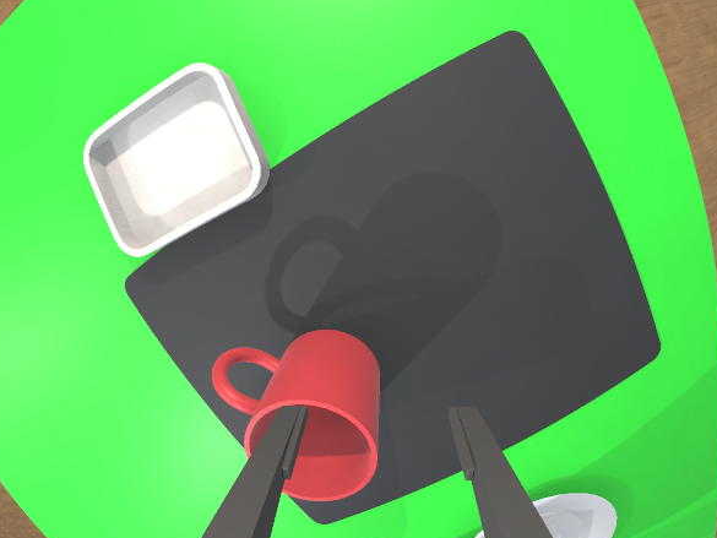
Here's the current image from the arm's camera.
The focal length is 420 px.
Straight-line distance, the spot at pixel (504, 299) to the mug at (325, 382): fourteen centimetres.
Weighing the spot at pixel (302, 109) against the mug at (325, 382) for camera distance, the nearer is the mug at (325, 382).
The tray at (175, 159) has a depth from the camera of twenty-eight centimetres.
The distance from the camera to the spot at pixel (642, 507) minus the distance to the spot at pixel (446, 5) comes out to ten centimetres.
